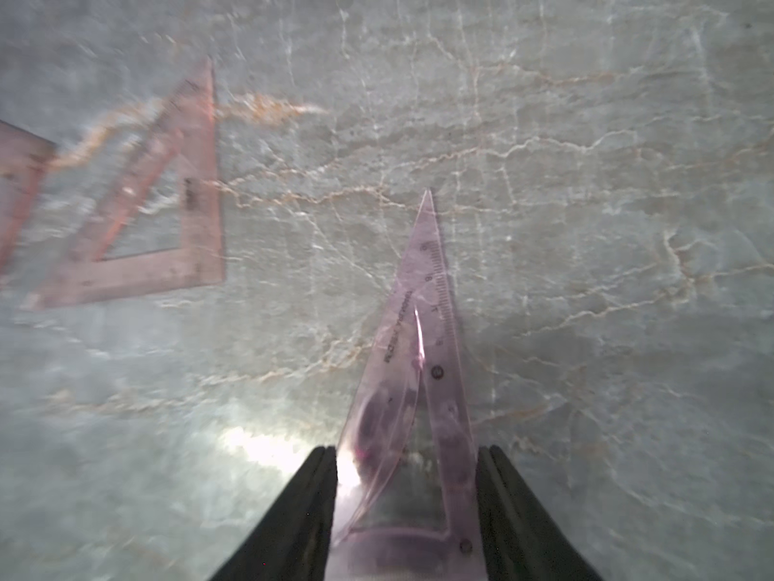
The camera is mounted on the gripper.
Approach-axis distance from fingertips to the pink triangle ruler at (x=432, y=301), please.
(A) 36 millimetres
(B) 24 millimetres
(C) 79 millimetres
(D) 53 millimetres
(A)

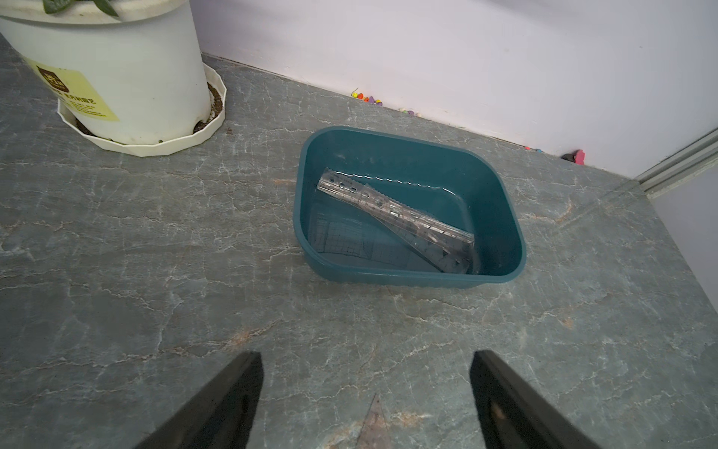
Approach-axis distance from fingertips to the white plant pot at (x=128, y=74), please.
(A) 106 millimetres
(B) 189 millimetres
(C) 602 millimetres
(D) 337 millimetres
(B)

